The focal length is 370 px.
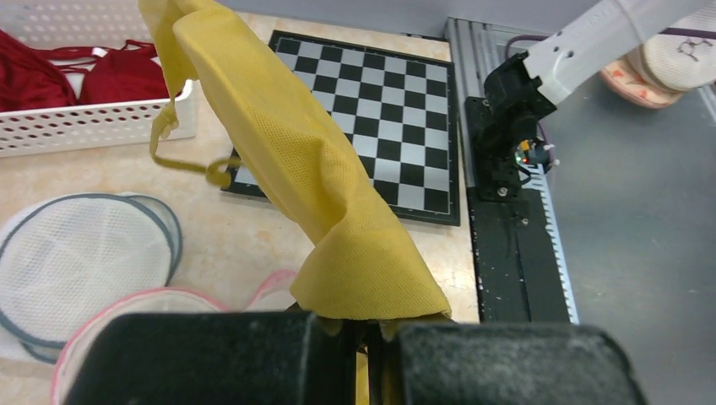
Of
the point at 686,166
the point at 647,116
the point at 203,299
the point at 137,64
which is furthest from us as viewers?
the point at 647,116

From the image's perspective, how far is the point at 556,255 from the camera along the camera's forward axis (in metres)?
0.505

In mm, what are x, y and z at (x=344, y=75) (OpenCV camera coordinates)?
(-31, -205, 587)

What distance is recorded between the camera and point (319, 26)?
2.175ft

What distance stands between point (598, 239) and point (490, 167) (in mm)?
186

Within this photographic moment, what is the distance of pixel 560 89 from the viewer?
1.403 feet

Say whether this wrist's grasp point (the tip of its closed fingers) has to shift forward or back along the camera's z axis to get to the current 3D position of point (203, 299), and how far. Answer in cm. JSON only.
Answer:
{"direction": "forward", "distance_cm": 25.4}

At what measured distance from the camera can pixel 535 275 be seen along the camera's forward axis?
0.486 metres

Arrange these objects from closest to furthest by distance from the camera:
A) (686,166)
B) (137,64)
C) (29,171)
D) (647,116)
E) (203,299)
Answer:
(203,299) < (29,171) < (137,64) < (686,166) < (647,116)

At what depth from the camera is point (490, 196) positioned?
1.740 ft

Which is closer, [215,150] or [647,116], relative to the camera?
[215,150]

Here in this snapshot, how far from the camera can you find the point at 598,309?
476mm

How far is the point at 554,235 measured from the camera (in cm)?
52.0

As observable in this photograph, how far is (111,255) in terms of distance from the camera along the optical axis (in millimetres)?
401

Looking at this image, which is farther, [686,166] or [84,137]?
[686,166]

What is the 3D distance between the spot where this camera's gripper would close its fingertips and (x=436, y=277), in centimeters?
34.5

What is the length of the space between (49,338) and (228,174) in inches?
9.69

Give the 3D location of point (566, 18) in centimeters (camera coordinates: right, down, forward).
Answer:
(40.5, -36.7, 72.1)

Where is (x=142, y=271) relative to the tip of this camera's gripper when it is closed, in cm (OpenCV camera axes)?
(-24.2, 5.6, 24.6)

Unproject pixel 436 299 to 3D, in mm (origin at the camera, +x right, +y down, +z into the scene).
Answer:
(15, 20, 75)

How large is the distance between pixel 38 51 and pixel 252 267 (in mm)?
464

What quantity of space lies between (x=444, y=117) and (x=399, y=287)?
21.19 inches

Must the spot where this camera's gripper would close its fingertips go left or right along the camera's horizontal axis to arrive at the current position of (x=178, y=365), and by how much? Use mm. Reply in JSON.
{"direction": "left", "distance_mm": 16}

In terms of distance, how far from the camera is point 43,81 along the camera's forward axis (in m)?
0.506

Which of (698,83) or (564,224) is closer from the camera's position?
(564,224)

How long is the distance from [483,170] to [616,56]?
0.214 meters

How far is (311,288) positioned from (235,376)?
4.4 centimetres
